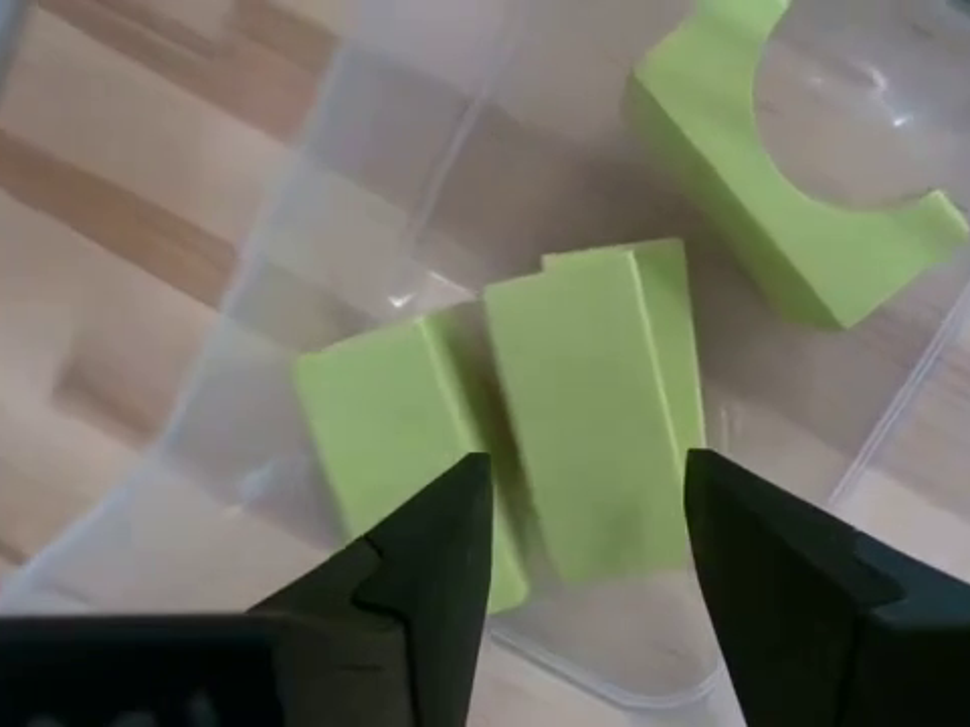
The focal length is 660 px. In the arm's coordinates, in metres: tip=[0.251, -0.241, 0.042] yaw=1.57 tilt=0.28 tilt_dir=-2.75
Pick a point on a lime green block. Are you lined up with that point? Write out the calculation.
Lime green block: at (831, 259)
Where the gripper would land: (600, 452)
Gap right in the image ≈ 0.040 m
Gap up in the image ≈ 0.036 m
Image right, in the arm's axes = (cos(yaw), sin(yaw)) = (cos(1.57), sin(1.57)) = (0.001, 1.000)
Image up, in the arm's axes = (-sin(yaw), cos(yaw)) = (-1.000, 0.001)
Move = gap right × image right + gap up × image up = 0.040 × (0.001, 1.000) + 0.036 × (-1.000, 0.001) = (-0.036, 0.040) m
New position = tip + move = (0.251, -0.241) + (-0.036, 0.040) = (0.215, -0.201) m
Length of the move = √((-0.036)² + 0.040²) = 0.054 m
Lined up (within 0.02 m)? 0.054 ≥ 0.02, so no
